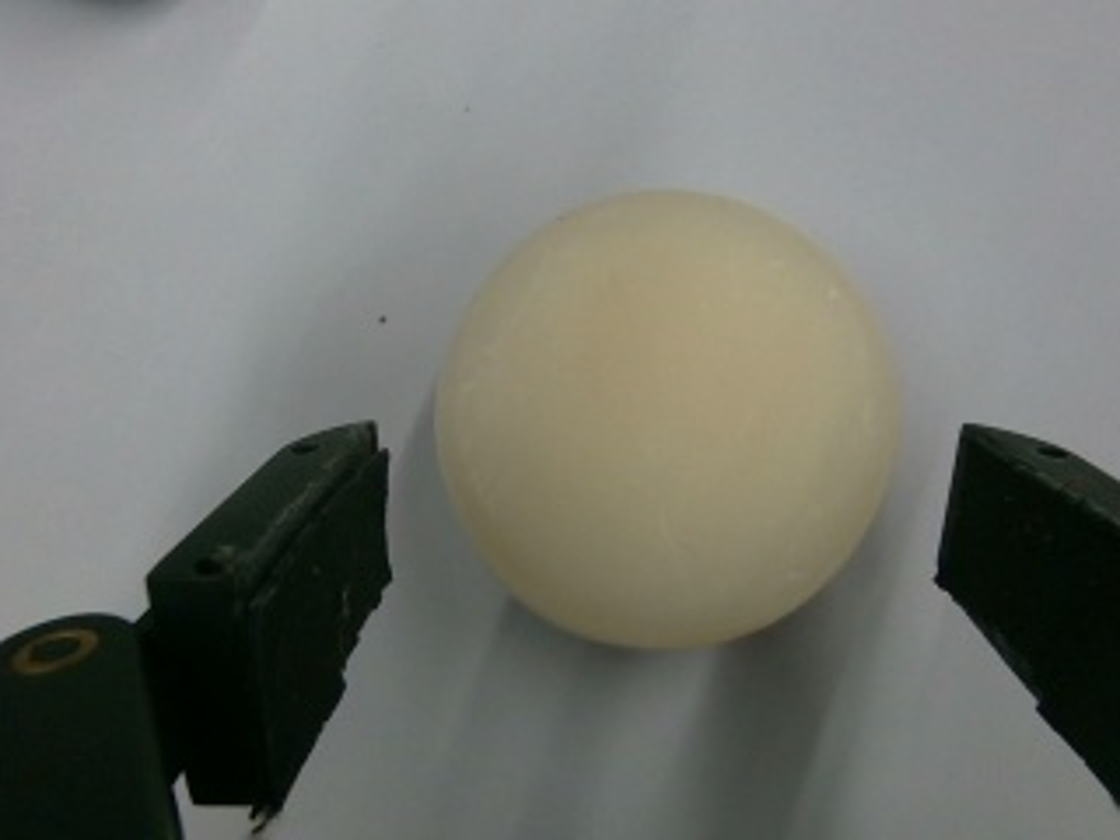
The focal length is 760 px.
**Can you estimate how wide the cream-coloured ball at (666,411) actually is?
1. 1.5 centimetres
2. 6.3 centimetres
3. 3.1 centimetres**
2

**How far off is the cream-coloured ball at (666,411) from whoever took this picture?
1. 10.0 centimetres
2. 5.9 centimetres**
1

